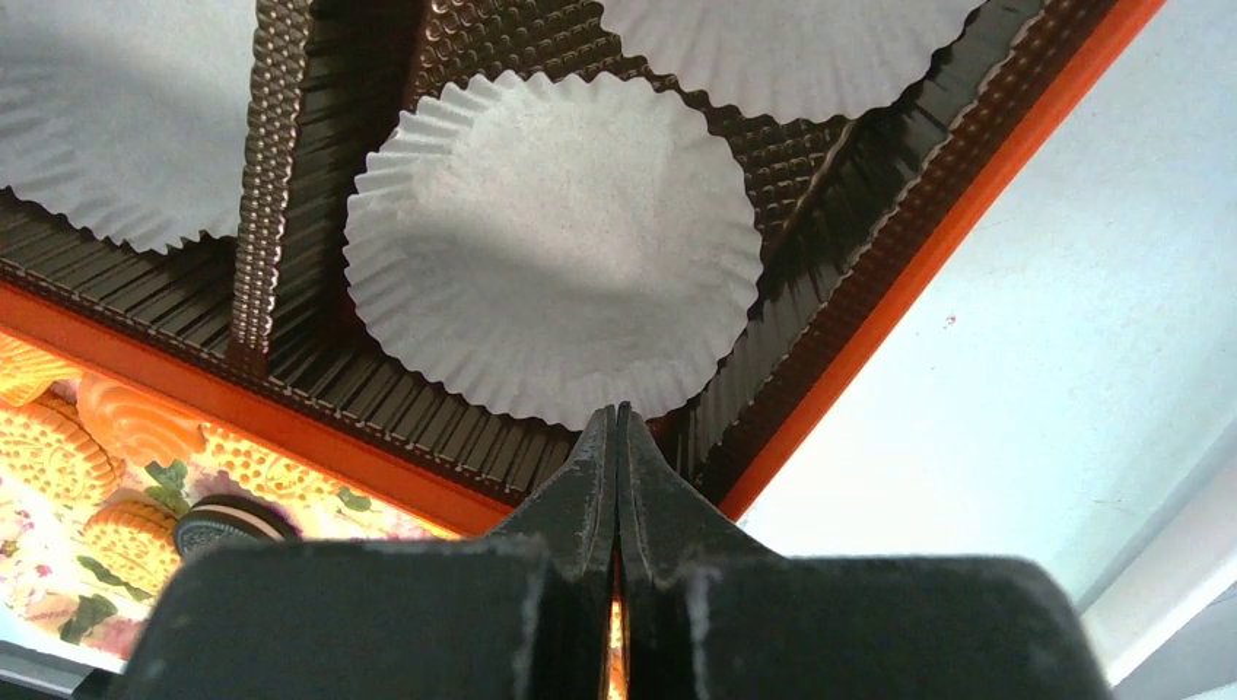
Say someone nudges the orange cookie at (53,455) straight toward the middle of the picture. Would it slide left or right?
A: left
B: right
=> B: right
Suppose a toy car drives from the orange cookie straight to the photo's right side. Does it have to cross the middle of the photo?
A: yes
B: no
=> A: yes
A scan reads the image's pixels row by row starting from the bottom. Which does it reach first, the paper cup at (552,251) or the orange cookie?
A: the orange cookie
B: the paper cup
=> A: the orange cookie
